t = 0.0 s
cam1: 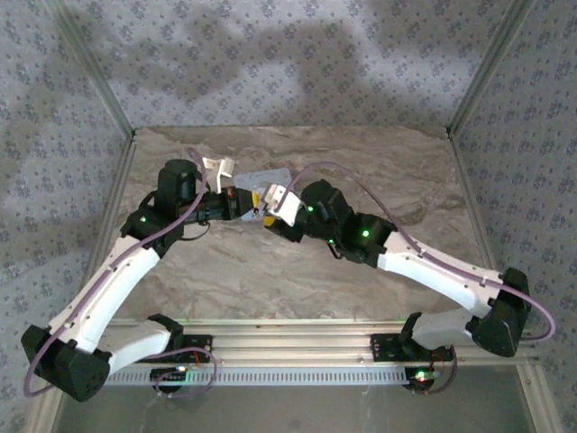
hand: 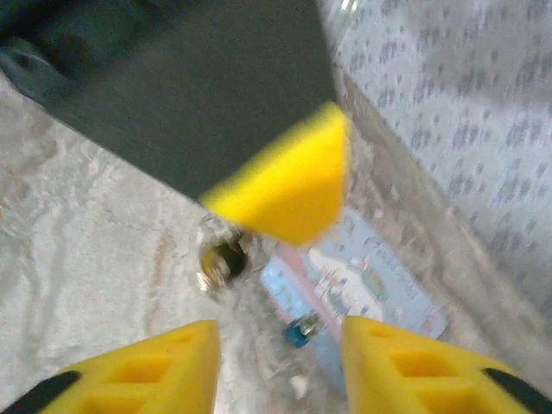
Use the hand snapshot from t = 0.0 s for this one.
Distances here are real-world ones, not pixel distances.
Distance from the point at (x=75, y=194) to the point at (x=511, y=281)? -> 66 centimetres
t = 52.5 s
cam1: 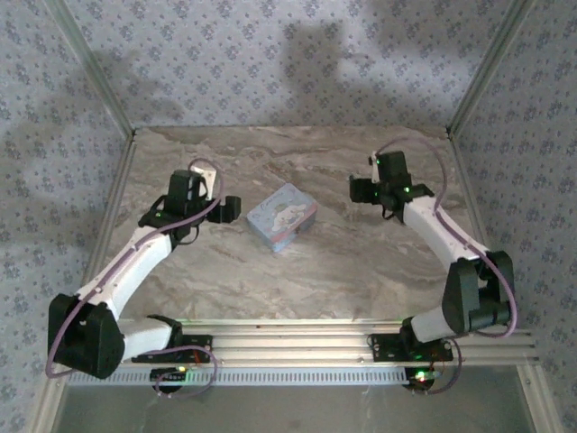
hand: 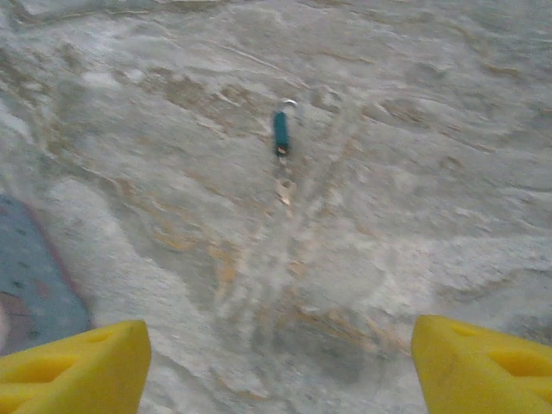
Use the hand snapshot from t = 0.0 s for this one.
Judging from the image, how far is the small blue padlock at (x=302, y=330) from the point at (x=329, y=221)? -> 29 centimetres
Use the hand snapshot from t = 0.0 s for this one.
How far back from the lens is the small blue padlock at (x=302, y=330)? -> 35 centimetres
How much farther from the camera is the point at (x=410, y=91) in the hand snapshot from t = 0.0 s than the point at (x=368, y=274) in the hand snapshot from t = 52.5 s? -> 41 centimetres
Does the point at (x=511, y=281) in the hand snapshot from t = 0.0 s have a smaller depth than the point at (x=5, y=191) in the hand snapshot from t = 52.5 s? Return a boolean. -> False
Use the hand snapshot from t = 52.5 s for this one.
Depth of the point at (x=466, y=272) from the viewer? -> 22 centimetres
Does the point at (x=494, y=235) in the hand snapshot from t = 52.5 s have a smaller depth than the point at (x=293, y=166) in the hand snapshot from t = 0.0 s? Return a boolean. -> False
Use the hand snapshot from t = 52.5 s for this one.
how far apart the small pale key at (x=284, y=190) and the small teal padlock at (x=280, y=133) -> 4 centimetres
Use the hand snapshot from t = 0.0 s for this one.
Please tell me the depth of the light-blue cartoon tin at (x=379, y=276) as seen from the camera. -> 37 centimetres
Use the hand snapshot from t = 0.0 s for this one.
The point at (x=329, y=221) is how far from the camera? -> 9 centimetres
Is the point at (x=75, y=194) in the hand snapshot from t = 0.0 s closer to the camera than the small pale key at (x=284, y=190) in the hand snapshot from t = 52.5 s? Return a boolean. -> False
